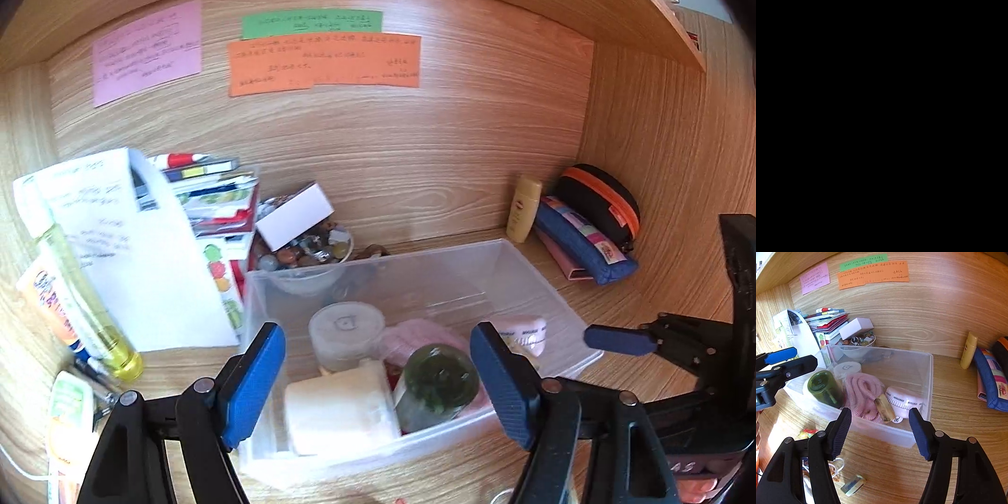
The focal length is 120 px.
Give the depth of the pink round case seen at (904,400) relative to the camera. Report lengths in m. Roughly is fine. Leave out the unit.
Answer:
0.16
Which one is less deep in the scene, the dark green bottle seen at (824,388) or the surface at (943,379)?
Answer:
dark green bottle seen at (824,388)
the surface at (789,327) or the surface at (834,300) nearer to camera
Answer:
surface at (789,327)
